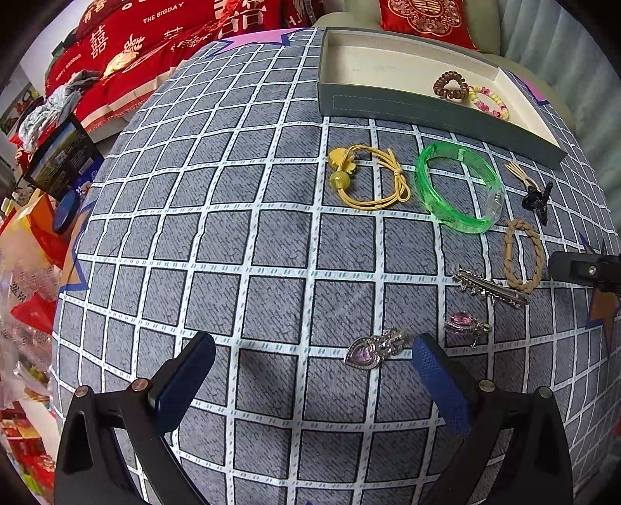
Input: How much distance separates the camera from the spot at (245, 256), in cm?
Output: 14.3cm.
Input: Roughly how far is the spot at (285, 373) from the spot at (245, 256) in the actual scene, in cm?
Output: 7.3cm.
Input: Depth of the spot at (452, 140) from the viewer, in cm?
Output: 16.8cm.
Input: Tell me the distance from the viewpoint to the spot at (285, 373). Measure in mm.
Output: 120mm.
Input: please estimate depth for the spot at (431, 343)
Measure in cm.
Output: 9.8cm.
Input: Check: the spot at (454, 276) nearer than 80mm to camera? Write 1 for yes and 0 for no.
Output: 0
